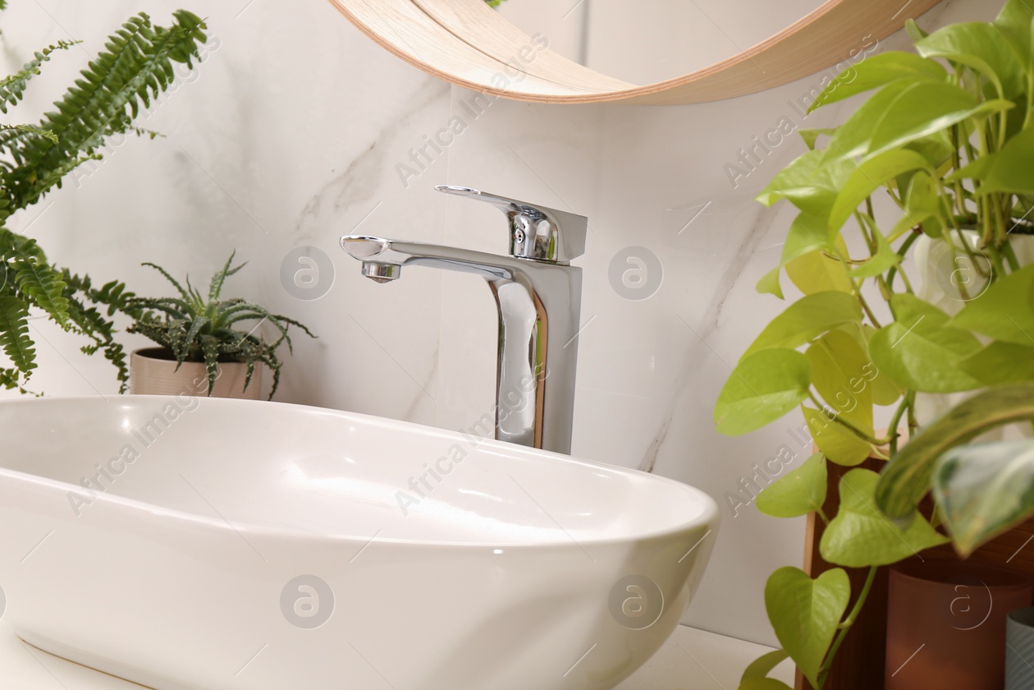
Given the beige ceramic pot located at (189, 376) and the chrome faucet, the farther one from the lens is the beige ceramic pot.
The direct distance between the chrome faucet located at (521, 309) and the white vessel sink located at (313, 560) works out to 356 mm.
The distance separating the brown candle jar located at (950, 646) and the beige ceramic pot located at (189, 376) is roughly 693 mm.
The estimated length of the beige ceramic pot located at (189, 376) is 112 mm.
